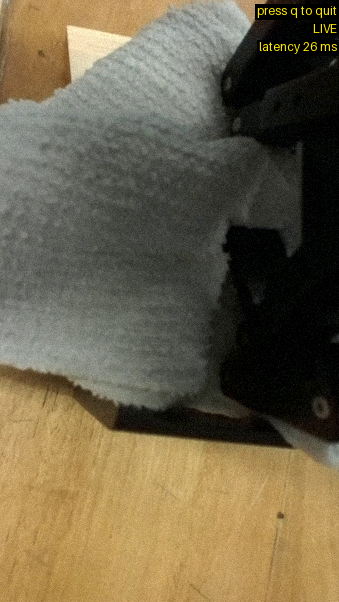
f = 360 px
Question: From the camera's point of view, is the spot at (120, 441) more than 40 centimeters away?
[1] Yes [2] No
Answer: 2

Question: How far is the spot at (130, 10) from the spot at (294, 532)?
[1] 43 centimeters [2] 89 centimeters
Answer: 1

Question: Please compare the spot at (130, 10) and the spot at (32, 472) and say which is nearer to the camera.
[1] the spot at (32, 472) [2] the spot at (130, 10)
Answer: 1

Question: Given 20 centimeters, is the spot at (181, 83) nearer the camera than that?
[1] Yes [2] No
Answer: 1

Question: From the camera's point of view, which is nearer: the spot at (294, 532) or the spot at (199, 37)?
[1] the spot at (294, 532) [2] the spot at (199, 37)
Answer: 2

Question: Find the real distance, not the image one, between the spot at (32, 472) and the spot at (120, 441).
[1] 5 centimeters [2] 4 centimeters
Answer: 1

